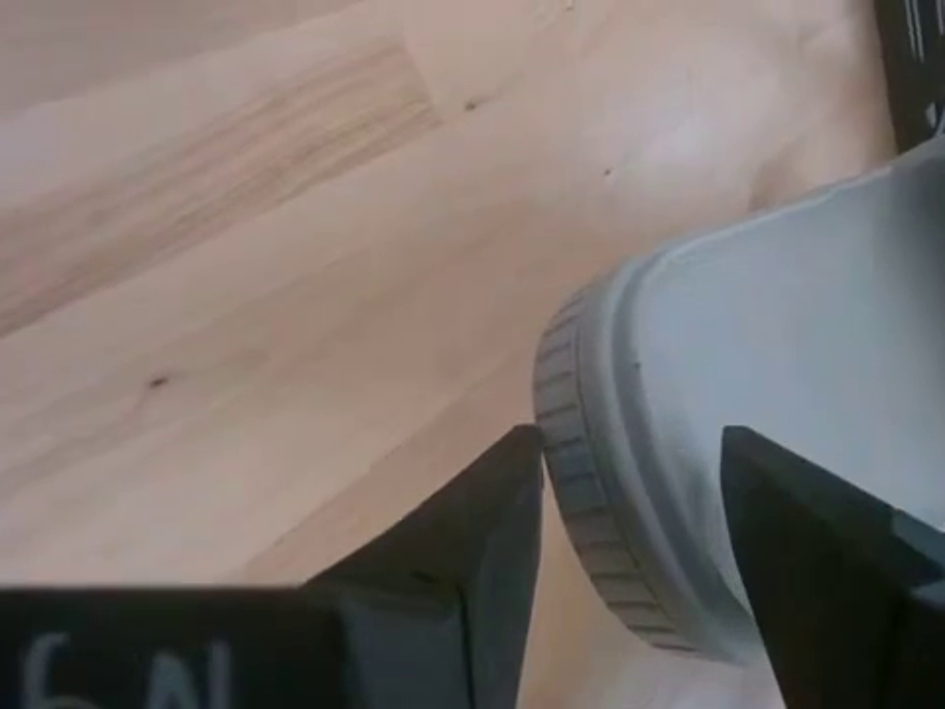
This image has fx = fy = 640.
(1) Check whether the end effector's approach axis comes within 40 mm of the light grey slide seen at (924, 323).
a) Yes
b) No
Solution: b
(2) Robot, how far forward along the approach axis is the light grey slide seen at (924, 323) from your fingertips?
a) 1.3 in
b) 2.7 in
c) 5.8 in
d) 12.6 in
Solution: b
